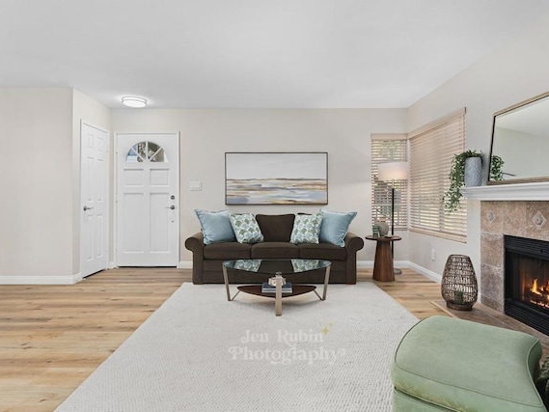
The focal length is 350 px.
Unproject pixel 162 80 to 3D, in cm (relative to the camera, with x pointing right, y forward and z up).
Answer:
(-129, 403, 145)

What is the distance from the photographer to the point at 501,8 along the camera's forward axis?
245 centimetres

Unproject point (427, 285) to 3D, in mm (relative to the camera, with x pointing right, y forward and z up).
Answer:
(1839, 4105, -947)

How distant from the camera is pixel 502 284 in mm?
2972

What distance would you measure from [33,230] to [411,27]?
4707 mm

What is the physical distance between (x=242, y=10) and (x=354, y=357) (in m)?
2.53

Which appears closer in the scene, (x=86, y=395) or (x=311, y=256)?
(x=86, y=395)

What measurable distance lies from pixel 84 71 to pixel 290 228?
3.05 m

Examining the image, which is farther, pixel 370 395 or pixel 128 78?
pixel 128 78

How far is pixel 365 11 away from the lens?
251cm

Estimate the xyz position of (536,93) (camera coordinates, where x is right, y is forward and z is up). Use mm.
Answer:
(2009, 2602, 864)

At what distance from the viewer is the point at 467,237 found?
3.56 metres

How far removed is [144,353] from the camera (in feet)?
7.60

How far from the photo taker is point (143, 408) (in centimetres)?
170

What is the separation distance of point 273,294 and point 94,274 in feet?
9.87

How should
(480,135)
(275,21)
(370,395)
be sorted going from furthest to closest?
(480,135), (275,21), (370,395)

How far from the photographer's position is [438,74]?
12.4 feet

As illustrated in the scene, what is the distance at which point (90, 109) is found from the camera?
471 centimetres

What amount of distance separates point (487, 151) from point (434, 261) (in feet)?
5.41

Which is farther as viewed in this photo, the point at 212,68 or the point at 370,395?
the point at 212,68

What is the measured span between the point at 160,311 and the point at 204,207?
87.7 inches

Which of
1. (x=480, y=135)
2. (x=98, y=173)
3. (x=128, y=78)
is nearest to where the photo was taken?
(x=480, y=135)

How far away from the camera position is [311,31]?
2822mm
